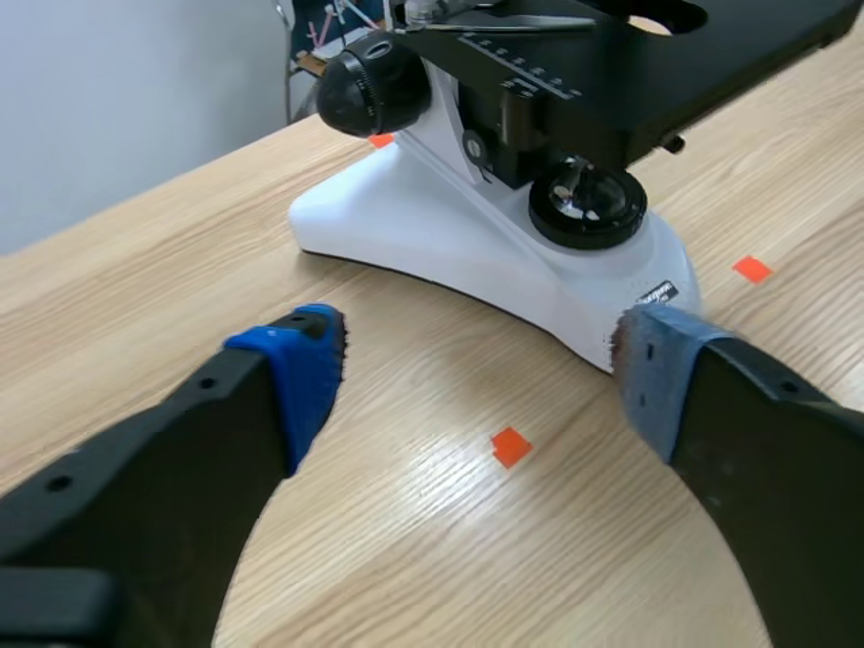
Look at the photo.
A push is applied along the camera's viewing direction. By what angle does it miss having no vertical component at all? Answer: 53 deg.
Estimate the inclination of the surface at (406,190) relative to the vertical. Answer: 74 deg.
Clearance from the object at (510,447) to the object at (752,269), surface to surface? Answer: 0.19 metres.
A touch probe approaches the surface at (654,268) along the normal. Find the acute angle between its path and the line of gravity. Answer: 27 deg.
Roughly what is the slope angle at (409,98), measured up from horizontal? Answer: 87 deg.
